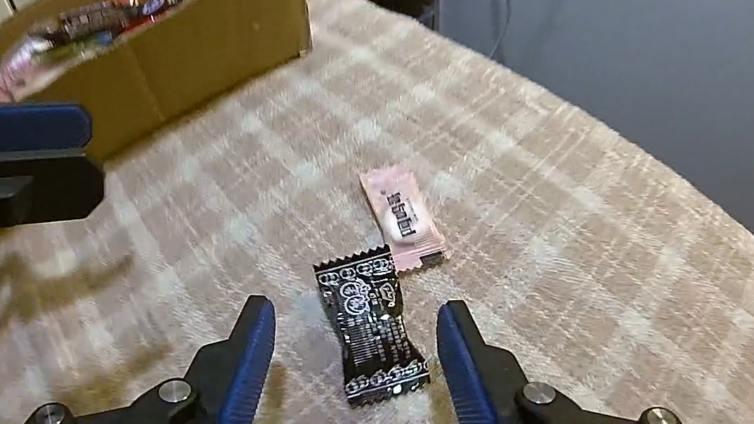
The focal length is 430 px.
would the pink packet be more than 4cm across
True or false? false
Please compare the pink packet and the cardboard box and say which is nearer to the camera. pink packet
